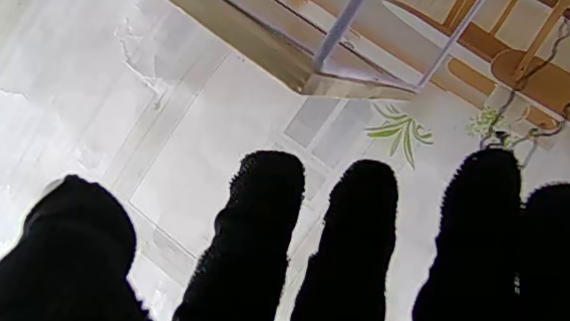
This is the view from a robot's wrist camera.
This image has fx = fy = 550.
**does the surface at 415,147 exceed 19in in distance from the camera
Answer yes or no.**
yes

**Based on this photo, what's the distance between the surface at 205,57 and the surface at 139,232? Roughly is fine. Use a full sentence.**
The straight-line distance between the surface at 205,57 and the surface at 139,232 is 25cm.

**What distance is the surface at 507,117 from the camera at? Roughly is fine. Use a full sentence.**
The camera sees the surface at 507,117 at a depth of 65cm.

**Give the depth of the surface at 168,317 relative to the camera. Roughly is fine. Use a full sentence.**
The depth of the surface at 168,317 is 73cm.

